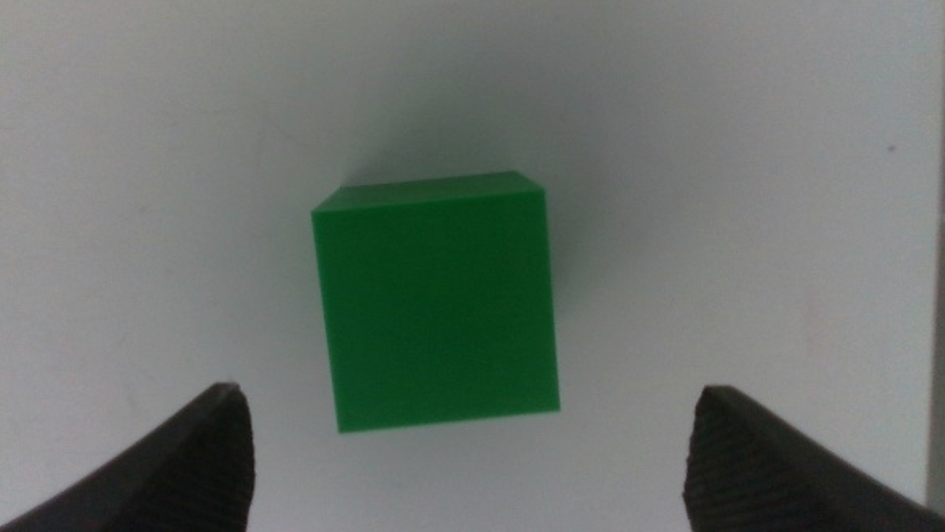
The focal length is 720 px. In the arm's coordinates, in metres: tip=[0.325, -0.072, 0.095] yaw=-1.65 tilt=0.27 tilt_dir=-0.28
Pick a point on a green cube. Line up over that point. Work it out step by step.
Green cube: at (431, 245)
Spot straight below the gripper: (452, 386)
Error right in the image ≈ -0.004 m
Error up in the image ≈ 0.030 m
Image right, in the arm's axes = (cos(yaw), sin(yaw)) = (cos(-1.65), sin(-1.65)) = (-0.079, -0.997)
Image up, in the arm's axes = (-sin(yaw), cos(yaw)) = (0.997, -0.079)
Move = error right × image right + error up × image up = -0.004 × (-0.079, -0.997) + 0.030 × (0.997, -0.079) = (0.030, 0.002) m
New position = tip + move = (0.325, -0.072) + (0.030, 0.002) = (0.355, -0.070) m
Length of the move = √(0.030² + 0.002²) = 0.030 m
Lined up already (within 0.02 m)? 0.030 ≥ 0.02, so no
